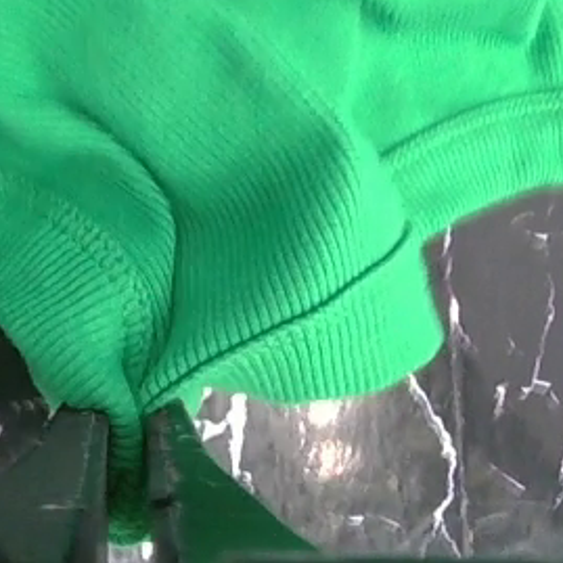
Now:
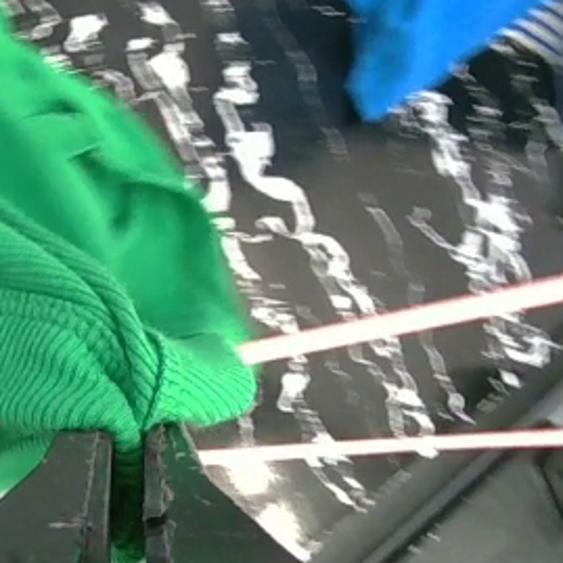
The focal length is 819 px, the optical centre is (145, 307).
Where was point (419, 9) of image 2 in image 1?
out of view
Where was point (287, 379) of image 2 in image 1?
out of view
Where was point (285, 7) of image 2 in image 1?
out of view
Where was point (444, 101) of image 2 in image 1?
out of view
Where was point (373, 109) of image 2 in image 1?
out of view
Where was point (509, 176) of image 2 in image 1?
out of view
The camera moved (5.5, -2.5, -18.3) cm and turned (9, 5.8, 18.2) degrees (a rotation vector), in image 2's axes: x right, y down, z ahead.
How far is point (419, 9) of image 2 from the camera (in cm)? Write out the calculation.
Same point in image 1: out of view, so can't triangulate
Depth ≈ 44.1 cm
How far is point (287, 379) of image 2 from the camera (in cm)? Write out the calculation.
Same point in image 1: out of view, so can't triangulate
Depth ≈ 42.8 cm
